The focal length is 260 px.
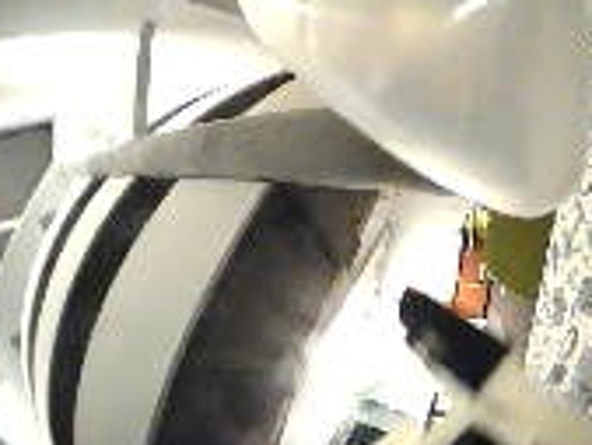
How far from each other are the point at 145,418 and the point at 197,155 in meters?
2.162

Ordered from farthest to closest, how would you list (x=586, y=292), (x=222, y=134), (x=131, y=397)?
(x=222, y=134)
(x=131, y=397)
(x=586, y=292)

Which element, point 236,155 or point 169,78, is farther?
point 169,78

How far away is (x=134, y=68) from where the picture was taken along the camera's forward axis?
129.95 inches

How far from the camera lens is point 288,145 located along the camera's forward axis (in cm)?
187.1

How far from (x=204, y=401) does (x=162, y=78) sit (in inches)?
174.65

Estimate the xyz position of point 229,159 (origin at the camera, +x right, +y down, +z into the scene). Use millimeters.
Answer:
(-565, -520, 2202)

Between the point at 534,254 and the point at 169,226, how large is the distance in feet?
8.504

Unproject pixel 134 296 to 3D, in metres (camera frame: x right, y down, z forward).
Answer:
(-1.356, 0.599, 2.043)

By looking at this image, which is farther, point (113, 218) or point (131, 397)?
point (113, 218)

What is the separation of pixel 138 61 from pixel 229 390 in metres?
4.260

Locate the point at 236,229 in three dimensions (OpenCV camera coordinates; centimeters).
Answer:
(-43.2, 5.1, 193.4)

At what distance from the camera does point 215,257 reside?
1.870 meters

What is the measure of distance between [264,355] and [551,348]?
2306mm

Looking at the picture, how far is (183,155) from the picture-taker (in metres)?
2.544

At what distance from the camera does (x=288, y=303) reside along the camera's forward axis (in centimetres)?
242.3

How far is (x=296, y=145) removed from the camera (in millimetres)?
1836

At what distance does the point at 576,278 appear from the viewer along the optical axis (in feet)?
0.878

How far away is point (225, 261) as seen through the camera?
6.012 feet

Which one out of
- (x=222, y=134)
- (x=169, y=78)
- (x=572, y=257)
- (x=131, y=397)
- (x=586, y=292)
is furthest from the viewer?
(x=169, y=78)

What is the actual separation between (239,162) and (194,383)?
67.01 inches

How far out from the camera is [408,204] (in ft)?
15.980

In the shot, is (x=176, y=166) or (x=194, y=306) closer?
(x=194, y=306)
